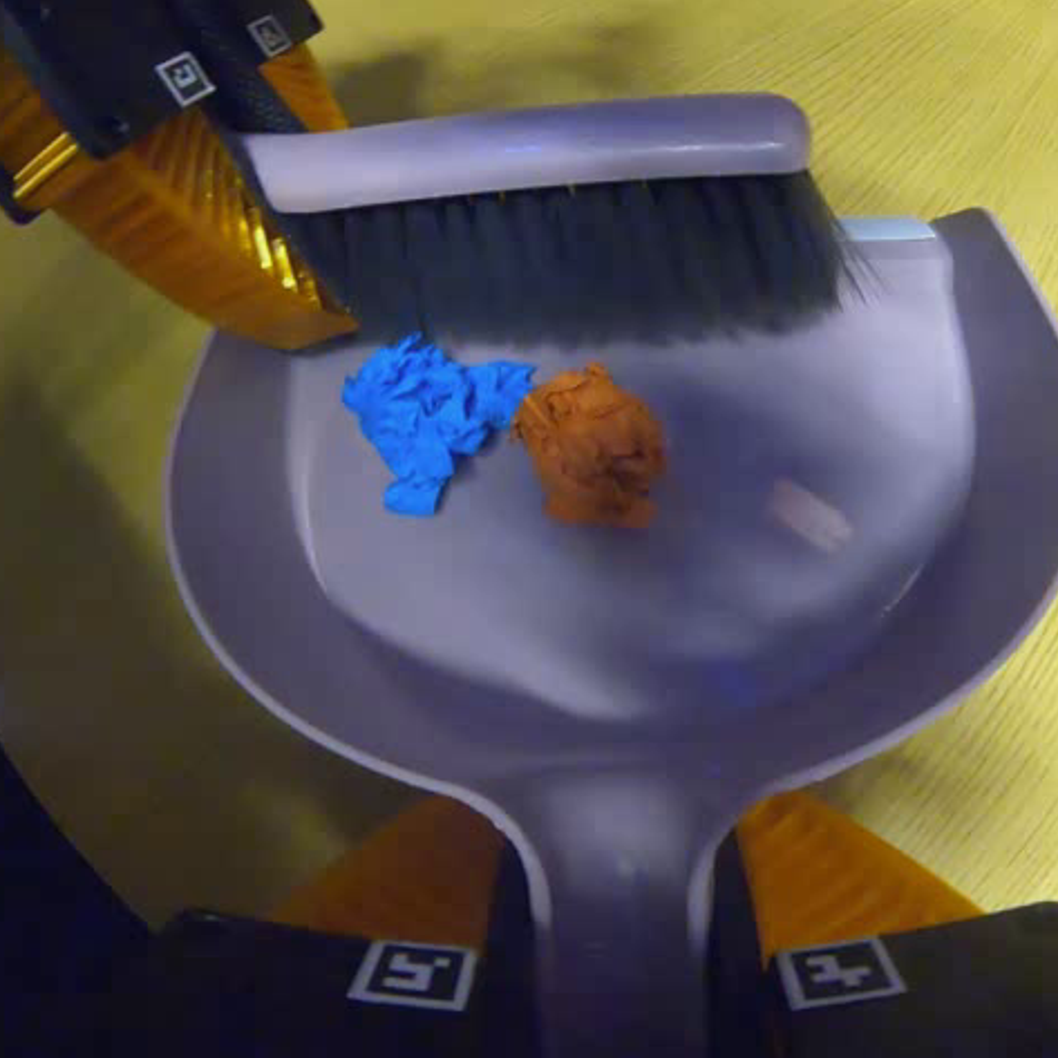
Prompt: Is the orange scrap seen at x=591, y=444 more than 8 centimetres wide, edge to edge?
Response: no

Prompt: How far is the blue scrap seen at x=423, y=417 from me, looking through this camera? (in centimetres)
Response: 17.1 centimetres

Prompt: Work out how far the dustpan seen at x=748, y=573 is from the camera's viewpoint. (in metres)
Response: 0.157 metres

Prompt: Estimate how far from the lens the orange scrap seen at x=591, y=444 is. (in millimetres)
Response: 165 millimetres

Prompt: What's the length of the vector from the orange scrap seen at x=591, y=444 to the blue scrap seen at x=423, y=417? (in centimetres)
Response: 4.3 centimetres

